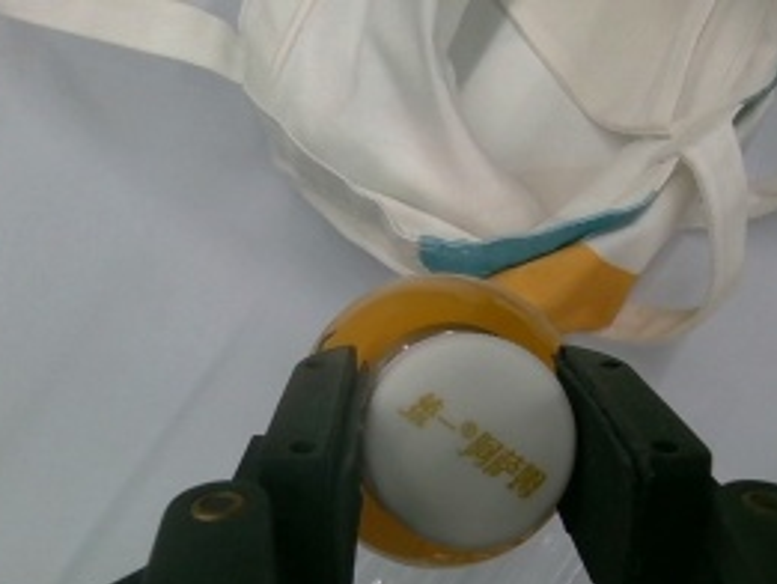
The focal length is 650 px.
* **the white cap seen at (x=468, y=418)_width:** 0.03 m.
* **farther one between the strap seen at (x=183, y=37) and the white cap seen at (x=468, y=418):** The strap.
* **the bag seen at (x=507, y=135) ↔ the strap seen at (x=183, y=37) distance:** 0.16 m.
